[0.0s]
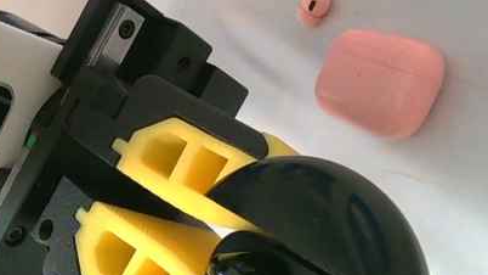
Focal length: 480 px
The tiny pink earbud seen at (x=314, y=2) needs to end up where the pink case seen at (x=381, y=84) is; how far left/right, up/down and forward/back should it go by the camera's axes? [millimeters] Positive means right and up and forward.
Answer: 12, -51, -57
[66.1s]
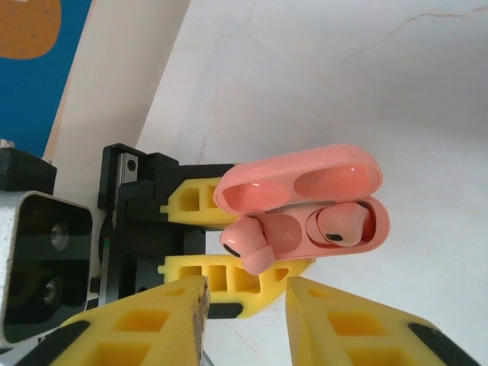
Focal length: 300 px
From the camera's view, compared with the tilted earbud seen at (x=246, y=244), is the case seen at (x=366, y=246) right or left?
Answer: right
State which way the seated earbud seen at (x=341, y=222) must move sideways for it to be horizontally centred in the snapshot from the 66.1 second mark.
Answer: left
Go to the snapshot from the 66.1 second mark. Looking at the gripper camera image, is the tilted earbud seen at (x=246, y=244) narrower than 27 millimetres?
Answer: Yes
